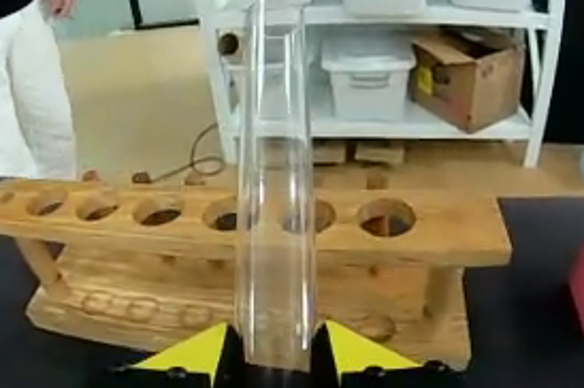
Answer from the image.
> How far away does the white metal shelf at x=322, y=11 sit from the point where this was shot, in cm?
From the look of it, the white metal shelf at x=322, y=11 is 130.7 centimetres from the camera.
